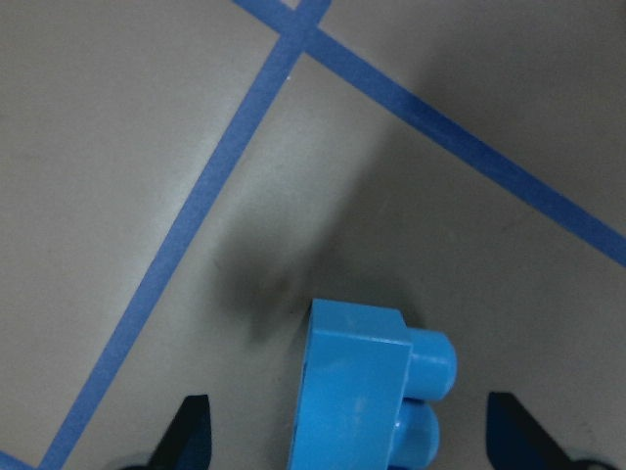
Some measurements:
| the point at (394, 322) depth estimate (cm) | 17.9 |
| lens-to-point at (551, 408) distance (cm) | 20.5 |
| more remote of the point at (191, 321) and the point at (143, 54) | point at (191, 321) |
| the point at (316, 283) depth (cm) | 19.2 |
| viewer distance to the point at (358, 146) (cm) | 17.8 |
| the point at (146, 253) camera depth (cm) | 19.0 |
